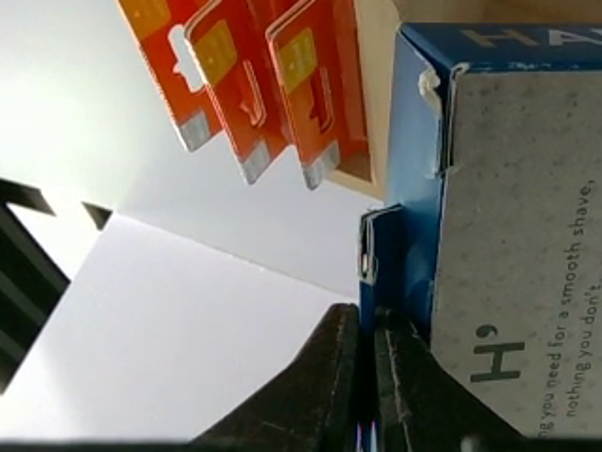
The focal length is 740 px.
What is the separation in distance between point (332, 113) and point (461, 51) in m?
0.147

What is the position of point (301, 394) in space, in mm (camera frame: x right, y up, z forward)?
(0, -22, 96)

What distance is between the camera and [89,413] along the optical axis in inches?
39.03

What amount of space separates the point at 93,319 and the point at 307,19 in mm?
907

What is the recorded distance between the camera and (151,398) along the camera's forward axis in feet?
3.251

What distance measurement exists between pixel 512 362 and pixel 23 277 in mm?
2977

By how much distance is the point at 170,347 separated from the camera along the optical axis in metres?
1.020

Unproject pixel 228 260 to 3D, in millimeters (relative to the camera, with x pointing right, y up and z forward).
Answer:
(-101, -49, 1070)

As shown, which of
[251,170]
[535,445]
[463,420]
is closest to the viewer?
[535,445]

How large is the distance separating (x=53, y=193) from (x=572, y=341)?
110.3 centimetres

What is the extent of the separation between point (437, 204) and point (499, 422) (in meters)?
0.048

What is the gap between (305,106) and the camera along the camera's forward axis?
243mm

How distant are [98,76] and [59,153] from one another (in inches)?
9.92

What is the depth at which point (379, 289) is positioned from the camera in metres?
0.139

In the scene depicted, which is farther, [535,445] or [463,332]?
[463,332]

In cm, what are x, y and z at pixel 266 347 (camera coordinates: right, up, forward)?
(-4.5, -16.2, 100.5)

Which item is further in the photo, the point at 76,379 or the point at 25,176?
the point at 25,176

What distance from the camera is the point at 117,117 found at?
85.4 centimetres

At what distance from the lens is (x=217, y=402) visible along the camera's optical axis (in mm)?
978

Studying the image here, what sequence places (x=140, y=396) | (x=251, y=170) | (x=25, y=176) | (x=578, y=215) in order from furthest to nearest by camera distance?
(x=25, y=176) → (x=140, y=396) → (x=251, y=170) → (x=578, y=215)

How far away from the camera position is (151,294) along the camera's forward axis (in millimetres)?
1059

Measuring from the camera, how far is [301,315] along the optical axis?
1.021 metres

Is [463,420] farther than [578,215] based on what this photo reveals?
No
